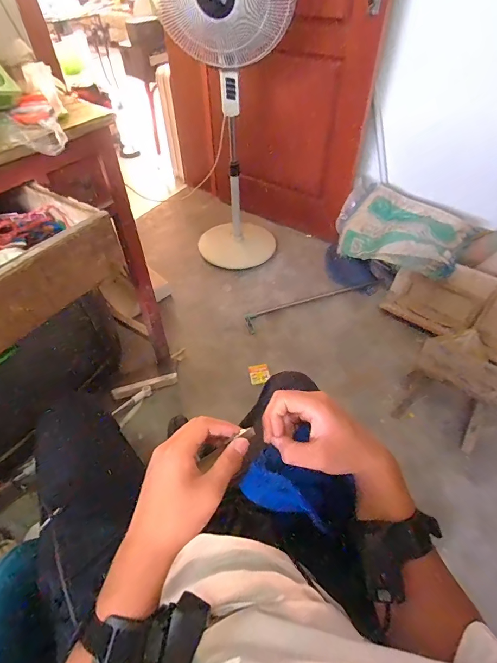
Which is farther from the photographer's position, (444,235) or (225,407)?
(444,235)

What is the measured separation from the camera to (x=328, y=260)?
170.8 cm

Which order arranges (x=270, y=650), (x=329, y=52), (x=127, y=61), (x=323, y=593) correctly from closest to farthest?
(x=270, y=650) < (x=323, y=593) < (x=329, y=52) < (x=127, y=61)

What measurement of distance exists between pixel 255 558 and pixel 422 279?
122.3 cm

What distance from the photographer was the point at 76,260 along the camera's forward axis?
59.7 cm

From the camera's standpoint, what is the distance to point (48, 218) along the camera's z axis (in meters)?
0.665

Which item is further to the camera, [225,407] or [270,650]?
[225,407]

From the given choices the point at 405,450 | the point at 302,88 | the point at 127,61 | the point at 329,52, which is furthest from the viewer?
the point at 127,61

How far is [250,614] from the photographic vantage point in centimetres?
34.0

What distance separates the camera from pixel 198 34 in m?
1.032

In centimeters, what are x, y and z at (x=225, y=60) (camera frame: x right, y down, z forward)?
(-7.7, -89.7, 116.8)

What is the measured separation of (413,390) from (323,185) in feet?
3.142

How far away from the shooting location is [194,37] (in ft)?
3.386

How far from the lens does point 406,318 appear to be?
137.9 centimetres

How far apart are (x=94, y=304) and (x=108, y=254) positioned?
21.74 inches

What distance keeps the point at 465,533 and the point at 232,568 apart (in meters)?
0.857

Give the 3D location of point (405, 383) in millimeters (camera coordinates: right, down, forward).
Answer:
(536, 177, 1227)

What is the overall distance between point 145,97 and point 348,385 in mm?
2294

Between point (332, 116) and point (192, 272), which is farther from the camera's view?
point (192, 272)

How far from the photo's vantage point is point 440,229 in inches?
53.40

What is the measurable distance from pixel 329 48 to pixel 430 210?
70.6cm

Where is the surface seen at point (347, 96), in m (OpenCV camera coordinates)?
(0.362, -0.858, 1.297)

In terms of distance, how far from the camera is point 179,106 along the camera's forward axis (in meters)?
1.841
